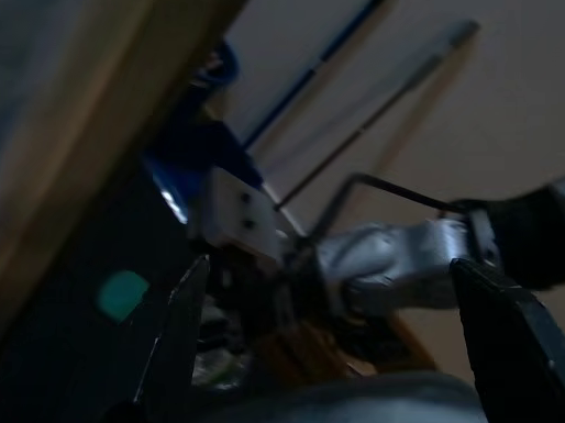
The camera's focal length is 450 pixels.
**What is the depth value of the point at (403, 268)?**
roughly 28.1 cm

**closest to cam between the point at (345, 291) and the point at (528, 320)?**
the point at (528, 320)

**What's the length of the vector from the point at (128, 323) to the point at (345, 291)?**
roughly 22.2 cm

